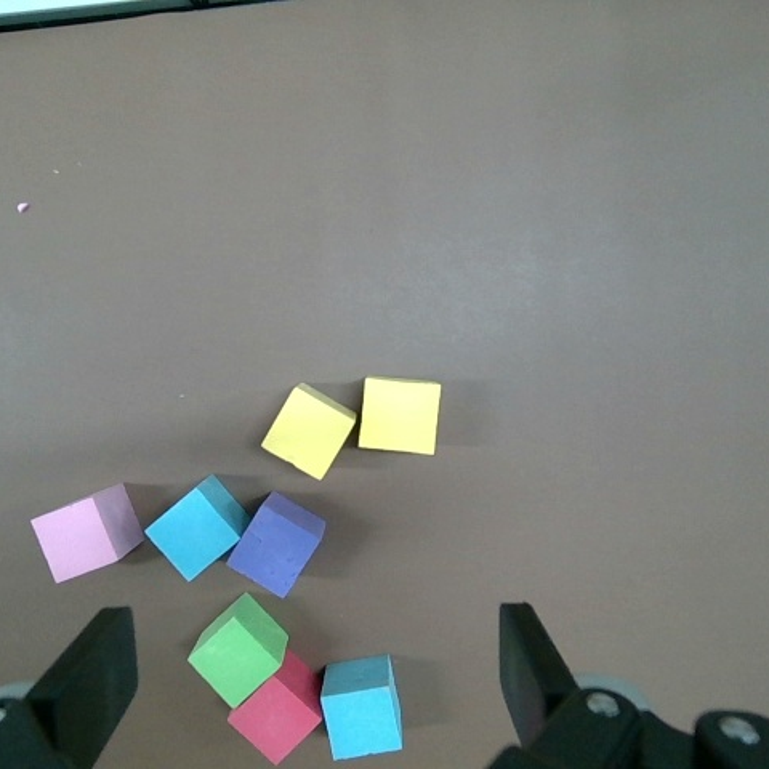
In the camera picture, the vertical way to aim at the pink block at pixel (279, 716) is down.
Along its own axes, the gripper should go toward the green cube at pixel (239, 649) by 90 mm to the left and 210 mm down.
Depth-wise, along the approach, the green cube at pixel (239, 649) lies in front of the fingers by 350 mm.
The side-to-side move that centers the gripper on the light blue cube at pixel (361, 692) is 16 mm to the right.
